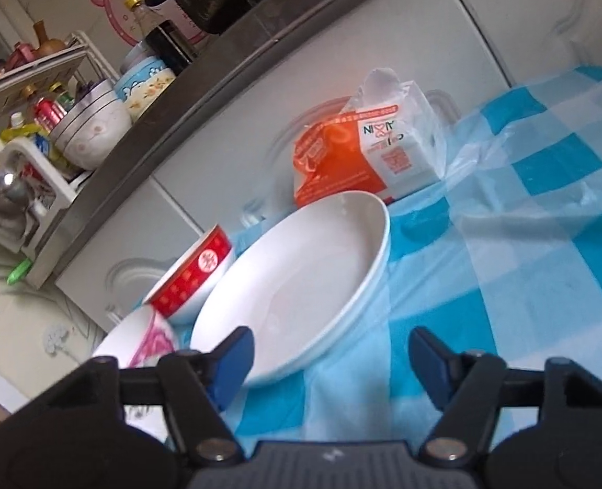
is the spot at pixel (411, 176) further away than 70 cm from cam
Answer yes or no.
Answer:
No.
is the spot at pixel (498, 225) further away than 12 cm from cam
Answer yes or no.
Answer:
Yes.
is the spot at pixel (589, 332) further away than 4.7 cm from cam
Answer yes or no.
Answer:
Yes.
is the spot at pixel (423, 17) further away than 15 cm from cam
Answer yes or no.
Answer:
Yes.
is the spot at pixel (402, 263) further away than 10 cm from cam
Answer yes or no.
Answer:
Yes.
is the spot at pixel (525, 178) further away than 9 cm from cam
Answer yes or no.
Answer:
Yes.
